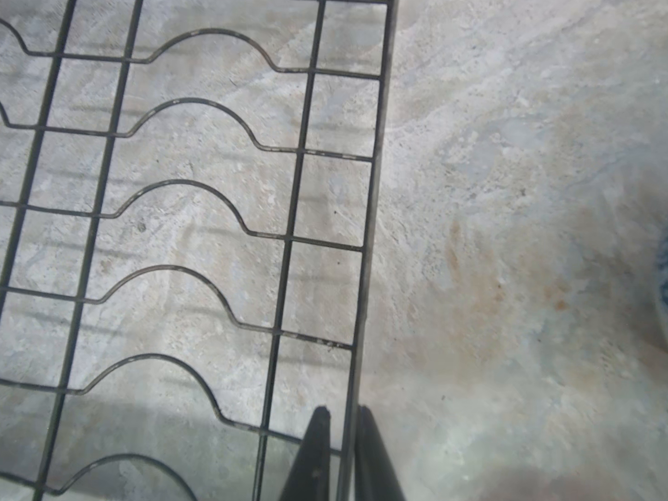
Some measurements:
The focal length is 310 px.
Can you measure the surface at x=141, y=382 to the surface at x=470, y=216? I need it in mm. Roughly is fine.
174 mm
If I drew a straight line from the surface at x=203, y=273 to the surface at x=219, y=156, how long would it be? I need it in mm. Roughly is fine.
57 mm
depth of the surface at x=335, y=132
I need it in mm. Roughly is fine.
158 mm
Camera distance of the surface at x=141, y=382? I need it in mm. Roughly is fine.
152 mm
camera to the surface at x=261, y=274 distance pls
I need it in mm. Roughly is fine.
152 mm
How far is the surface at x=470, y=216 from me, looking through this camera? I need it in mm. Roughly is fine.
146 mm
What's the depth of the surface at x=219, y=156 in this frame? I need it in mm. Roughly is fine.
161 mm
